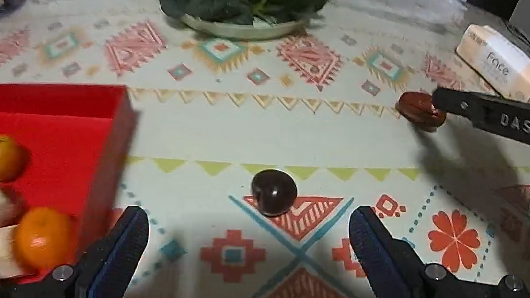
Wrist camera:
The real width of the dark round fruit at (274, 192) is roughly 25 millimetres.
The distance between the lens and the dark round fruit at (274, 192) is 170 millimetres.
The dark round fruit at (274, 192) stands 22 millimetres high.
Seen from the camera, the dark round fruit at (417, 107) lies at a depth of 240 millimetres.
